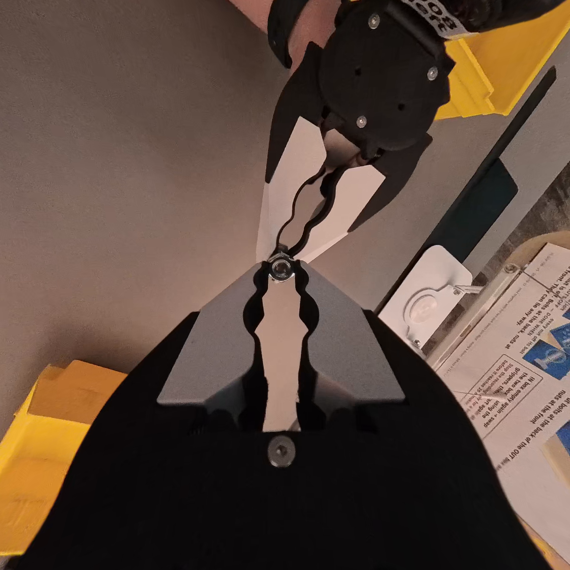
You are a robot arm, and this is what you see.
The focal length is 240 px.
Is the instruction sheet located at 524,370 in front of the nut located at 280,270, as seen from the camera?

No.

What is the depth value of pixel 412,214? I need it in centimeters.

Approximately 40 cm.

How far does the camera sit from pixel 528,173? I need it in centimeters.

Approximately 44 cm.

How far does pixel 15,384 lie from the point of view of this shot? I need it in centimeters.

Approximately 31 cm.

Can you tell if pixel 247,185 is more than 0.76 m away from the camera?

No.

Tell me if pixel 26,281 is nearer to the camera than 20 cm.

No.

